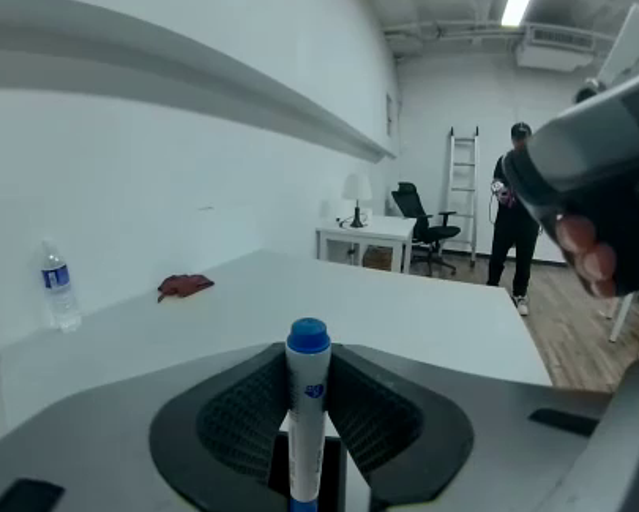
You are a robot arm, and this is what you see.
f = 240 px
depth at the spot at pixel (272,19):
58.9 cm
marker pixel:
(306,416)
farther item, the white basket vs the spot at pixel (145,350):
White basket not visible
